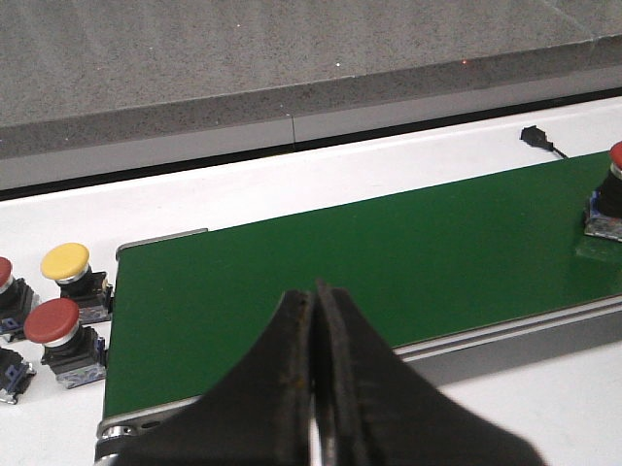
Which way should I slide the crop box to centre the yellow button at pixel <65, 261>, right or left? left
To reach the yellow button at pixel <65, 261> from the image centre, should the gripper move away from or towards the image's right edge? away from
